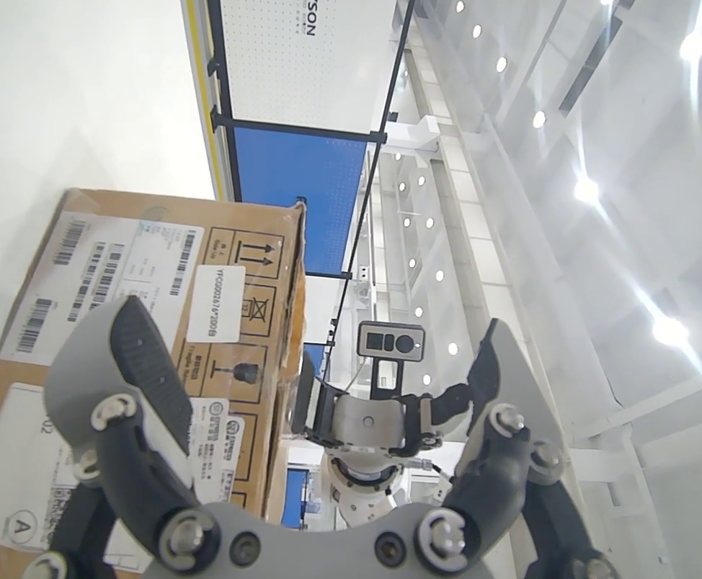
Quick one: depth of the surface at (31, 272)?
around 0.19 m

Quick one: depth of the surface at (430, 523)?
around 0.06 m

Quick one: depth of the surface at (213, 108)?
around 2.20 m

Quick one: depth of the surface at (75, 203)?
around 0.22 m

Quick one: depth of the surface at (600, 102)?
around 5.00 m

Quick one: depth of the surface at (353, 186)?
around 2.66 m

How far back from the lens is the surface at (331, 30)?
around 1.90 m

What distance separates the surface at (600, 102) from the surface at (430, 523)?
around 6.60 m

